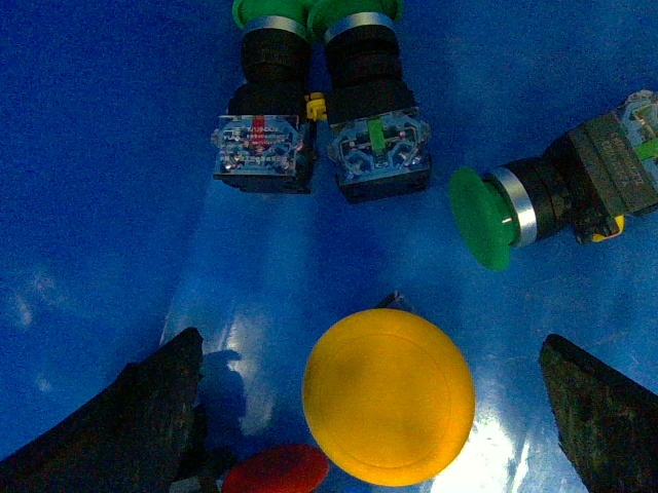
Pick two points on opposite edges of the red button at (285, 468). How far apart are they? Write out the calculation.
Actual span ≈ 3.5 cm
Edge pixels: (232, 468), (328, 468)
Span in the image = 328 − 232 = 96 px
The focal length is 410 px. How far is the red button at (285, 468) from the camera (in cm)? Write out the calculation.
Depth = focal length × actual span / span in the image = 410 × 3.5 / 96 = 14.9 cm
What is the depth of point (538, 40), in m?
0.17
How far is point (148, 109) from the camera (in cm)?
13.9
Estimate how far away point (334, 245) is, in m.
0.17
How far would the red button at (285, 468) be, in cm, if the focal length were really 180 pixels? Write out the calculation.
Depth = focal length × actual span / span in the image = 180 × 3.5 / 96 = 6.6 cm
